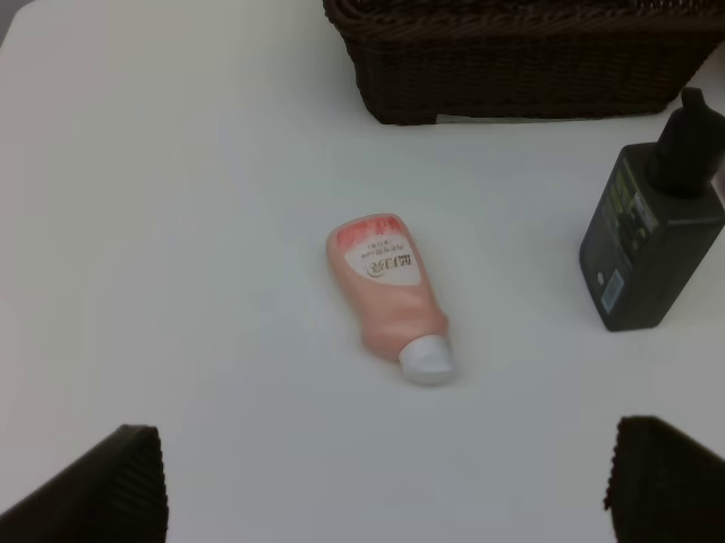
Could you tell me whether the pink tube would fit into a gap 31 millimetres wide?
No.
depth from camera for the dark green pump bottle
353 millimetres.
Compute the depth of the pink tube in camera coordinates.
400 millimetres.
